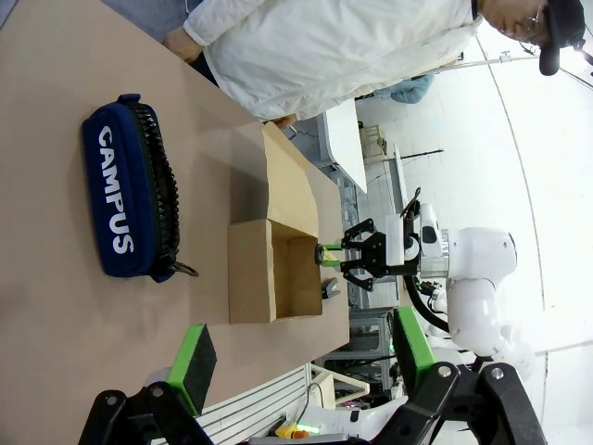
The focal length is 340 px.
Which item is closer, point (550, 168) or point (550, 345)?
point (550, 345)

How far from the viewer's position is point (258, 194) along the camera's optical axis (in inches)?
28.91

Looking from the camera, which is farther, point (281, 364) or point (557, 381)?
point (557, 381)

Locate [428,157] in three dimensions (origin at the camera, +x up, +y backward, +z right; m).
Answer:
(0.941, -4.205, 1.746)

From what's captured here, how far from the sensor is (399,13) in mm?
547

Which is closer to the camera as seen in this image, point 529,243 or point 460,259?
point 460,259

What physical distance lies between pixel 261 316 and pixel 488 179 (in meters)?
4.155

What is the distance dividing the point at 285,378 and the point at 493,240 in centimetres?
76.4

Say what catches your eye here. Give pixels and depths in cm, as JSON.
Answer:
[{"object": "box", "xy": [253, 283], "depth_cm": 57.2}, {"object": "navy pouch", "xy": [130, 191], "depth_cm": 33.2}]

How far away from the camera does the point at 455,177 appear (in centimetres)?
399.8

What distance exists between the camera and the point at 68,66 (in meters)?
0.323

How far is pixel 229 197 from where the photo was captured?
633mm

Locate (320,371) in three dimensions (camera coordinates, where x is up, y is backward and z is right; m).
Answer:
(-0.688, -1.512, 0.107)

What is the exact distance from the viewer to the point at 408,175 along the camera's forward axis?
4.291m

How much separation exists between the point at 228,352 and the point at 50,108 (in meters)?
0.475

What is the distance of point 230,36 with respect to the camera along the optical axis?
629 mm

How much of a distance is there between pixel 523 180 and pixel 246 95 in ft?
13.434

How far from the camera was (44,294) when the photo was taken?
0.284 metres
